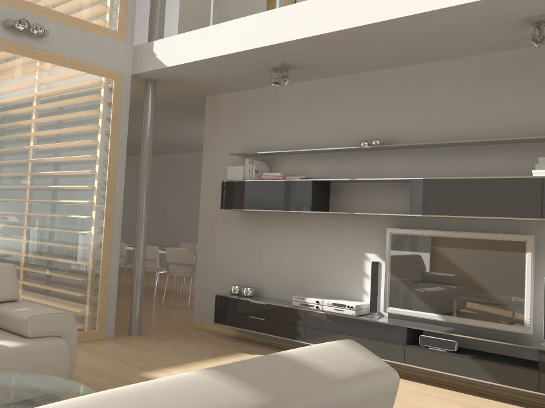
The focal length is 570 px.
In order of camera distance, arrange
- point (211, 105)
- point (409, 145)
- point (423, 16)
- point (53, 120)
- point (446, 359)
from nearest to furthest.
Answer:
1. point (423, 16)
2. point (446, 359)
3. point (409, 145)
4. point (53, 120)
5. point (211, 105)

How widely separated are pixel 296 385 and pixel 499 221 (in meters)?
3.41

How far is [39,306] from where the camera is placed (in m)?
4.02

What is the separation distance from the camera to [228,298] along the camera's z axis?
5.93 metres

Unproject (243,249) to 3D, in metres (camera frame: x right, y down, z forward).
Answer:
(-0.31, 0.50, 6.25)

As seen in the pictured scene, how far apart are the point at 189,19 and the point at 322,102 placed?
8.03 feet

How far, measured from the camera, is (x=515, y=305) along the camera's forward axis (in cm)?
430

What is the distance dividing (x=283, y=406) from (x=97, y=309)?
15.1 ft

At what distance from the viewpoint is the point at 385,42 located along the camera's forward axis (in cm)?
446

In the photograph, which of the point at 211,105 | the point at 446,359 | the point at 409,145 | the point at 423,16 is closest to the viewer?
the point at 423,16

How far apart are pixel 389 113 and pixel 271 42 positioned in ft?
4.22

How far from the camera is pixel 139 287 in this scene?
19.6 feet

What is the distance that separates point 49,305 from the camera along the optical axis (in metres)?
5.30

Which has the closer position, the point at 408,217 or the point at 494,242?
the point at 494,242

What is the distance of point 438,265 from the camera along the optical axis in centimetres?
470

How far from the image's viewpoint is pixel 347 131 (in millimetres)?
5459

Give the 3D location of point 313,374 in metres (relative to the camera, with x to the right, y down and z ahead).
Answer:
(0.12, 0.49, 1.65)

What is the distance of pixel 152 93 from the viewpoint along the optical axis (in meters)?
6.05

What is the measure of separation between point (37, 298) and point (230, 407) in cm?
436

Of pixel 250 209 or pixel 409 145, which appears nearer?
pixel 409 145

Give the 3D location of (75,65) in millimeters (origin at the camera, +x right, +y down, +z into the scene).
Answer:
(-1878, -1322, 5433)

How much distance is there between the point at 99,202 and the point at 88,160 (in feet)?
1.40

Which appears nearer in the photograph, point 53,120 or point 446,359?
point 446,359
